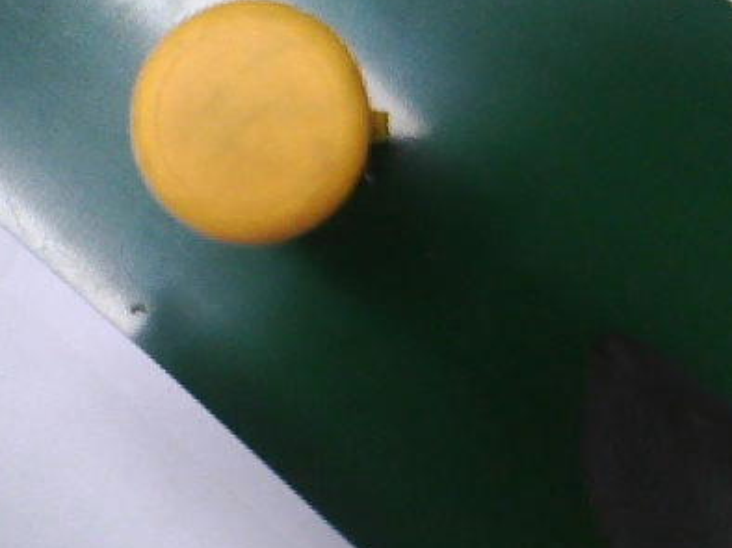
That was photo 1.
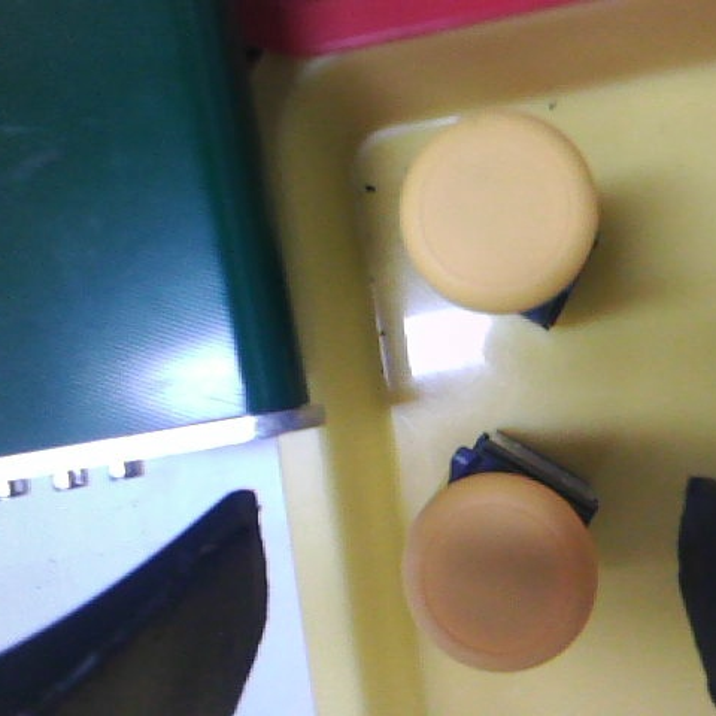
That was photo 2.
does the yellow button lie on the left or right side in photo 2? Right.
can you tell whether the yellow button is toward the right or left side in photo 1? Left.
